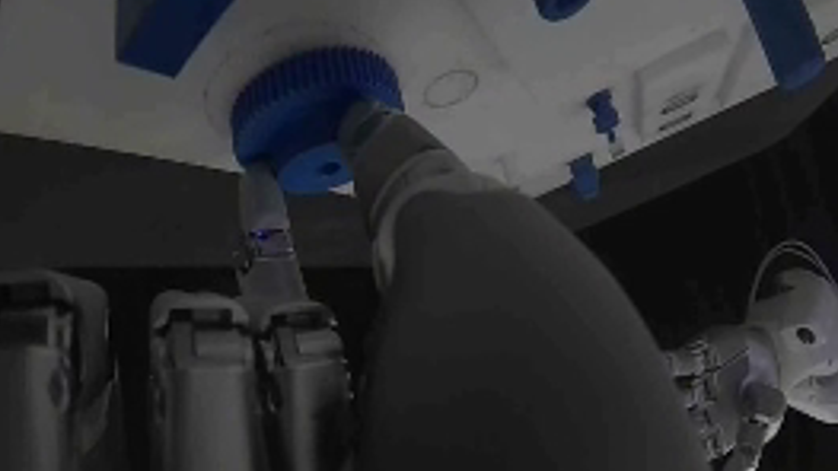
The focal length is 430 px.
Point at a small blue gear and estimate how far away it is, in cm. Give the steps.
Position in the image: (291, 112)
Edges: (271, 168), (360, 48)
Size in the image = sqrt((360 - 271)**2 + (168 - 48)**2) = 149 px
True size ~ 4.5 cm
Distance from the camera = focal length * true size / size in the image = 430 * 4.5 / 149 = 13.0 cm
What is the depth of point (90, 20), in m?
0.083
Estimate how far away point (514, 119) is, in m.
0.209
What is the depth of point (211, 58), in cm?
11.1
